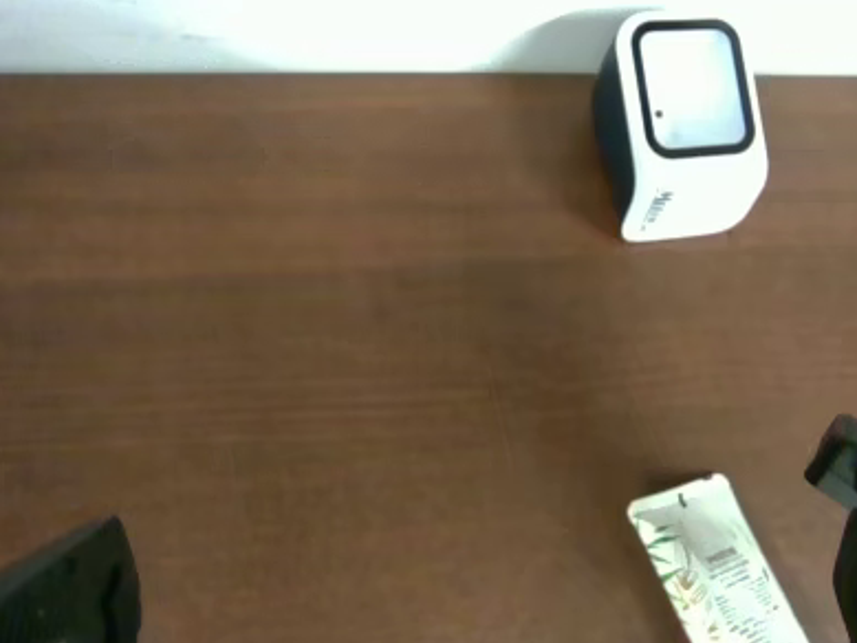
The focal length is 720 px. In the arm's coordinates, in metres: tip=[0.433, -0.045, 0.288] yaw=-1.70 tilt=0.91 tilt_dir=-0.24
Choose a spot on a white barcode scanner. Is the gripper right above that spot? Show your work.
White barcode scanner: at (673, 93)
Spot straight below the gripper: (404, 622)
Offset right in the picture ~ 0.146 m
Offset up in the picture ~ 0.300 m
Picture right, in the arm's axes = (cos(yaw), sin(yaw)) = (cos(-1.70), sin(-1.70)) = (-0.129, -0.992)
Picture up, in the arm's axes = (-sin(yaw), cos(yaw)) = (0.992, -0.129)
Move = offset right * picture right + offset up * picture up = 0.146 * (-0.129, -0.992) + 0.300 * (0.992, -0.129) = (0.279, -0.184) m
Target = tip + move = (0.433, -0.045) + (0.279, -0.184) = (0.712, -0.229) m
Distance to move = sqrt(0.279**2 + (-0.184)**2) = 0.334 m
Lined up (within 0.02 m)? 0.334 >= 0.02, so no
